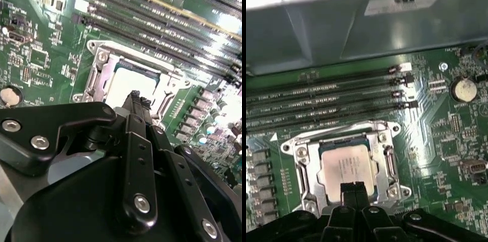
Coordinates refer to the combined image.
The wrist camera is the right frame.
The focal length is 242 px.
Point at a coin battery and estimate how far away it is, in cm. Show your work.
Pixel: (463, 89)
Edge pixels: (449, 89), (477, 89)
Size in pixels = 477 - 449 = 28 px
Real size: about 2.4 cm
Distance from the camera = focal length * real size / size in pixels = 242 * 2.4 / 28 = 20.7 cm
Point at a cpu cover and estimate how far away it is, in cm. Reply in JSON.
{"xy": [299, 154], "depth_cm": 19.5}
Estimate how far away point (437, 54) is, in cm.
21.3
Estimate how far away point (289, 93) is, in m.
0.20
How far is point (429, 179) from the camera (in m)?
0.21
